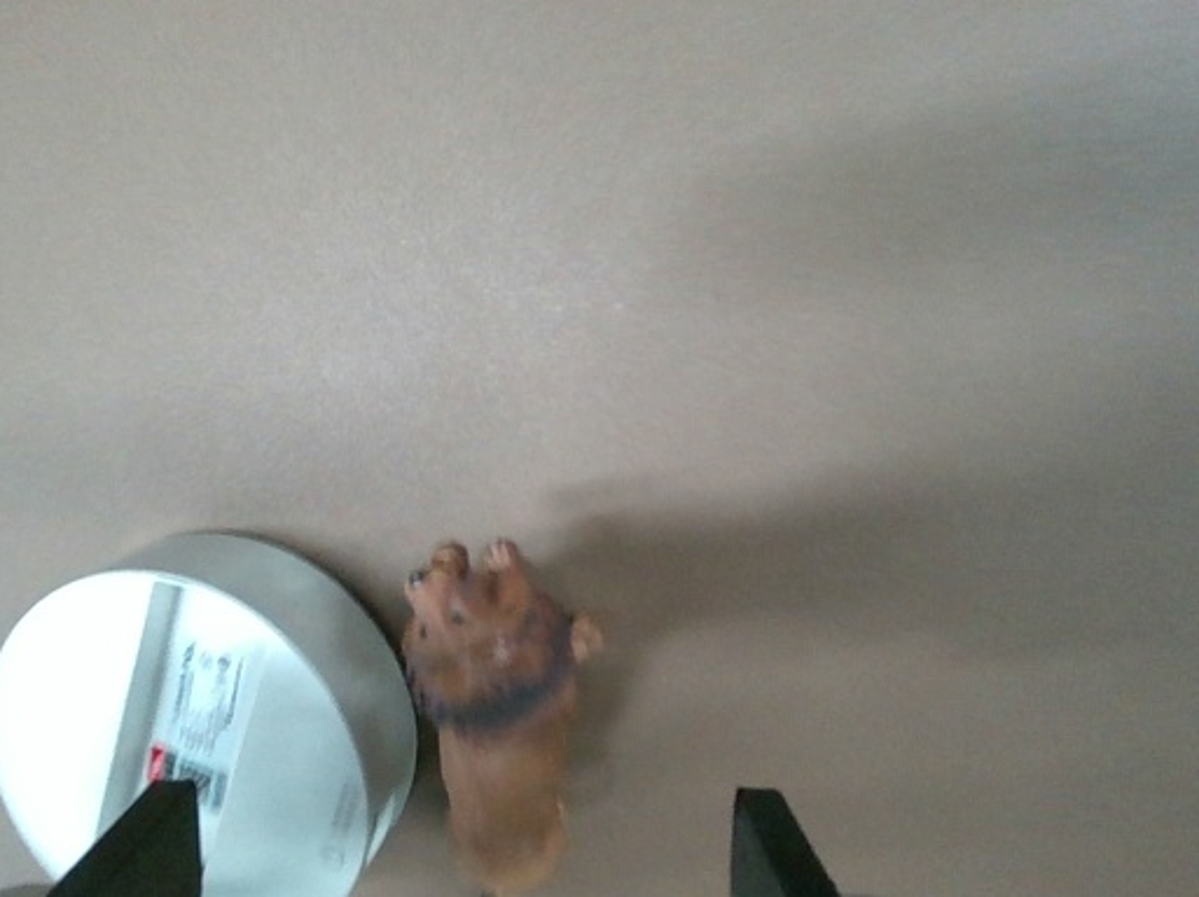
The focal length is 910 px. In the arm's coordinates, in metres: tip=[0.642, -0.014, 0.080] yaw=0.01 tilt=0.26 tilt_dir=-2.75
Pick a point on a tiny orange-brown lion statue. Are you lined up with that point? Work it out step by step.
Tiny orange-brown lion statue: at (494, 650)
Spot straight below the gripper: (507, 767)
Error right in the image ≈ 0.000 m
Error up in the image ≈ 0.029 m
Image right, in the arm's axes = (cos(yaw), sin(yaw)) = (cos(0.01), sin(0.01)) = (1.000, 0.010)
Image up, in the arm's axes = (-sin(yaw), cos(yaw)) = (-0.010, 1.000)
Move = error right × image right + error up × image up = 0.000 × (1.000, 0.010) + 0.029 × (-0.010, 1.000) = (0.000, 0.029) m
New position = tip + move = (0.642, -0.014) + (0.000, 0.029) = (0.642, 0.015) m
Distance to move = √(0.000² + 0.029²) = 0.029 m
Lined up (within 0.02 m)? 0.029 ≥ 0.02, so no
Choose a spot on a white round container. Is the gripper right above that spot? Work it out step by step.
White round container: at (213, 662)
Spot straight below the gripper: (507, 767)
Error right in the image ≈ -0.089 m
Error up in the image ≈ 0.006 m
Image right, in the arm's axes = (cos(yaw), sin(yaw)) = (cos(0.01), sin(0.01)) = (1.000, 0.010)
Image up, in the arm's axes = (-sin(yaw), cos(yaw)) = (-0.010, 1.000)
Move = error right × image right + error up × image up = -0.089 × (1.000, 0.010) + 0.006 × (-0.010, 1.000) = (-0.089, 0.005) m
New position = tip + move = (0.642, -0.014) + (-0.089, 0.005) = (0.553, -0.009) m
Distance to move = √((-0.089)² + 0.005²) = 0.089 m
Lined up (within 0.02 m)? 0.089 ≥ 0.02, so no
